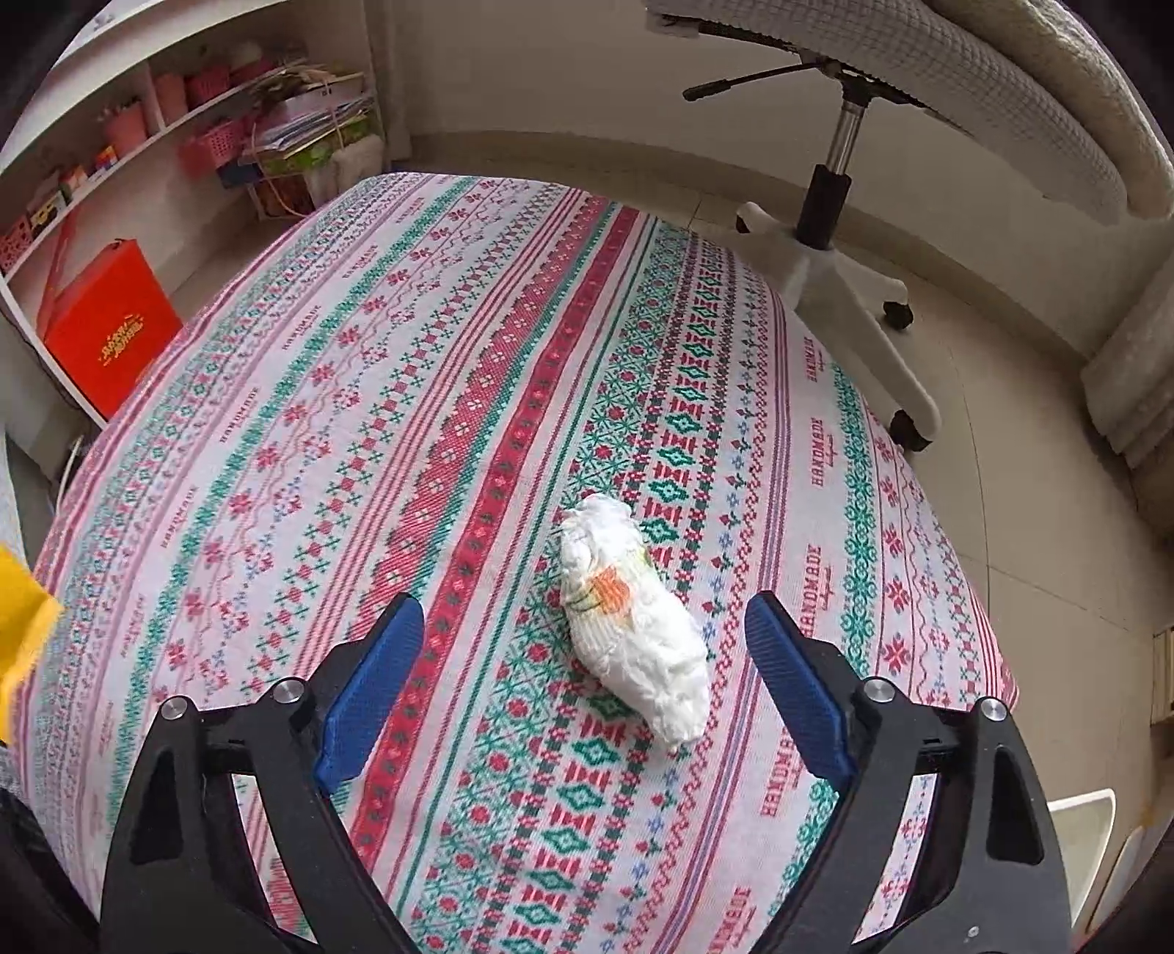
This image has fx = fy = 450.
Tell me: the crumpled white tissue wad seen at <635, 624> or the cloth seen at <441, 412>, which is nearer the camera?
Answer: Between the crumpled white tissue wad seen at <635, 624> and the cloth seen at <441, 412>, the lens is nearest to the crumpled white tissue wad.
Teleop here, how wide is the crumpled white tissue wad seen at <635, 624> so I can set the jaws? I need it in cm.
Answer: The real-world width of the crumpled white tissue wad seen at <635, 624> is close to 3.9 centimetres.
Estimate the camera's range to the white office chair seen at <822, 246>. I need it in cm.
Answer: The estimated depth of the white office chair seen at <822, 246> from the camera is 48.5 centimetres.
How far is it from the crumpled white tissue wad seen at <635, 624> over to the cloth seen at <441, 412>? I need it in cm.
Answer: Straight-line distance, the crumpled white tissue wad seen at <635, 624> to the cloth seen at <441, 412>: 13.4 centimetres.
